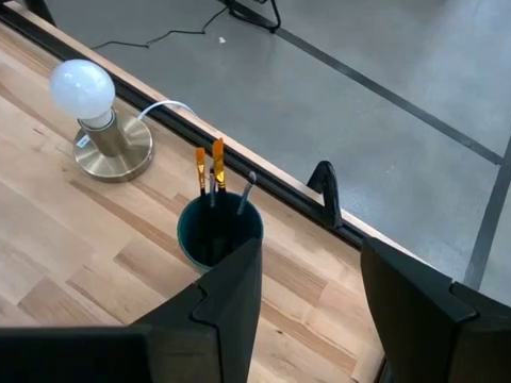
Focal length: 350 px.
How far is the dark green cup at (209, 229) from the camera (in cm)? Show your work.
True span ≈ 8.2 cm
Edge pixels: (180, 246), (253, 205)
Span in the image = √((253 - 180)² + (246 - 205)²) = 84 px
Distance from the camera = focal length × true span / span in the image = 350 × 8.2 / 84 = 34.2 cm
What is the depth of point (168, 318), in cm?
5.9
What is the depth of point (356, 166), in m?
1.594
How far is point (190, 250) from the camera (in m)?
0.329
